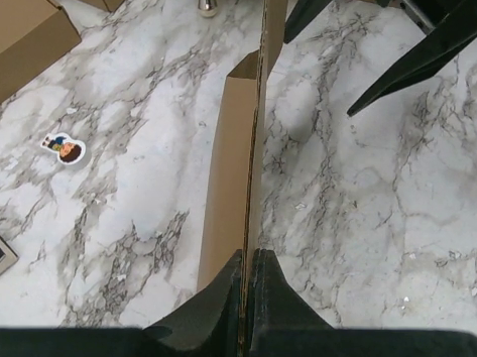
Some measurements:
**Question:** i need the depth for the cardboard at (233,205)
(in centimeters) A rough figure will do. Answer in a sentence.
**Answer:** Relative to the camera, the cardboard at (233,205) sits at a depth of 27 cm.

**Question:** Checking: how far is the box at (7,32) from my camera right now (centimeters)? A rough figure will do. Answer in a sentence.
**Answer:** The box at (7,32) is at a depth of 42 cm.

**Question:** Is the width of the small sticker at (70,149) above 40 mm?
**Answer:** nope

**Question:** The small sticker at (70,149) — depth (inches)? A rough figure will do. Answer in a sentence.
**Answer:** Measured from the camera, the small sticker at (70,149) is 16 in away.

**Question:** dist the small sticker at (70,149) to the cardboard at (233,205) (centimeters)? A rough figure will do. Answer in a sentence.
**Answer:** From the small sticker at (70,149) to the cardboard at (233,205) it is 24 cm.

